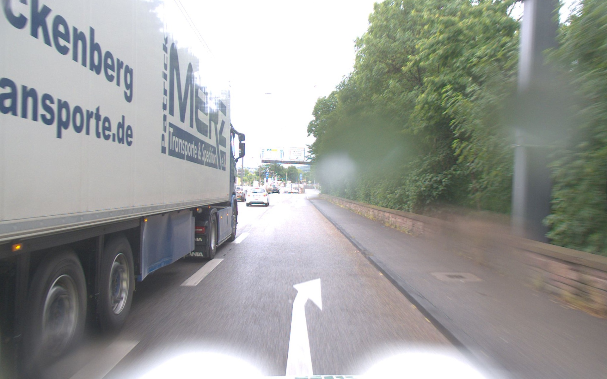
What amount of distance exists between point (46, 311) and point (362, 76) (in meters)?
19.9

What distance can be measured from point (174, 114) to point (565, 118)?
7222 millimetres

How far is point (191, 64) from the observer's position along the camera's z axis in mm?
7835

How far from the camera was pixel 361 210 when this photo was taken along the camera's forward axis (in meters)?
28.5

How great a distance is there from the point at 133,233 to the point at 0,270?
2.44 meters

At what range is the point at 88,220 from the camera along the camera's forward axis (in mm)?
4036

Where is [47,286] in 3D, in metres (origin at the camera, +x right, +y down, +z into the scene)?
(-1.84, 0.67, 3.59)

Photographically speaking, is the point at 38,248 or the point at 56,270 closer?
the point at 38,248

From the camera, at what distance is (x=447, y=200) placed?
17.4 metres

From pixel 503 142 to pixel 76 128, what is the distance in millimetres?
9950

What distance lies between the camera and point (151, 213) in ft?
18.9

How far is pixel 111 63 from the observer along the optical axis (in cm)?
449

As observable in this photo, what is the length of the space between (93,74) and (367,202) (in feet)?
81.8

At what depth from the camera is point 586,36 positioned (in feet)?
24.0

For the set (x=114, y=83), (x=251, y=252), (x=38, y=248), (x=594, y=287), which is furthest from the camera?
(x=251, y=252)

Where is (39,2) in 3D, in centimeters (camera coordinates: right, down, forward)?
(-170, -111, 323)

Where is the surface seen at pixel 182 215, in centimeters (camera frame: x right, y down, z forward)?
(-190, 42, 769)

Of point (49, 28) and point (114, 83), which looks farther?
point (114, 83)

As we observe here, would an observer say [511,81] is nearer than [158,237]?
No

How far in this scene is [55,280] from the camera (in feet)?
12.0

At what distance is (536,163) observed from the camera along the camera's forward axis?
983 cm

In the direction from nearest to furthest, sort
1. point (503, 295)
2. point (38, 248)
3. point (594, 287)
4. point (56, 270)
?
1. point (38, 248)
2. point (56, 270)
3. point (594, 287)
4. point (503, 295)

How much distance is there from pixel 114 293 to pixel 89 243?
77 cm
